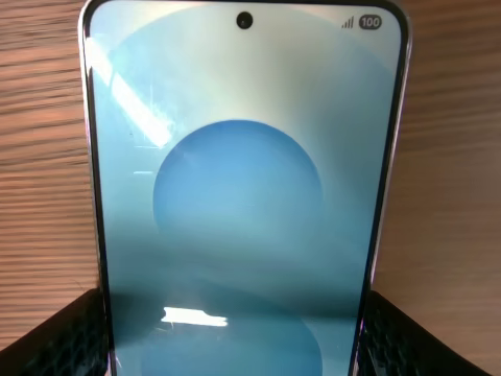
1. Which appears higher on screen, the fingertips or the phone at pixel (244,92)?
the phone at pixel (244,92)
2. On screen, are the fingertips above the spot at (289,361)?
yes
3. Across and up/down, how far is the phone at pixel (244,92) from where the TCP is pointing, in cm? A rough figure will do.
0 cm right, then 6 cm up
